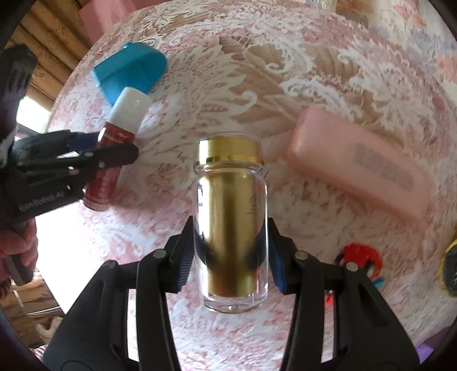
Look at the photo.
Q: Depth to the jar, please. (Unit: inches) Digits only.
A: 3.4
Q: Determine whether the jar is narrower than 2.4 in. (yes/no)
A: yes
